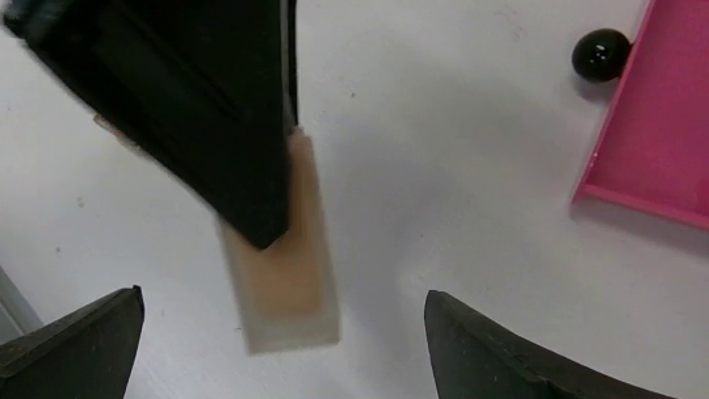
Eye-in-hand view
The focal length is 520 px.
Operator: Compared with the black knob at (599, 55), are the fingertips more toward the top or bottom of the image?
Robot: The fingertips are closer to the bottom edge than the black knob at (599, 55).
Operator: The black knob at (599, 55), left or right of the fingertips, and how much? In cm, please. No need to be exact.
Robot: Measured sideways from the fingers, the position of the black knob at (599, 55) is 17 cm right.
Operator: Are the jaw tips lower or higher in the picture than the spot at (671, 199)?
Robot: In the picture, the jaw tips appear lower than the spot at (671, 199).
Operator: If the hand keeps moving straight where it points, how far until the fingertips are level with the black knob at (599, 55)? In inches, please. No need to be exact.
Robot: The fingertips would come level with the black knob at (599, 55) after a forward move of 7 in.
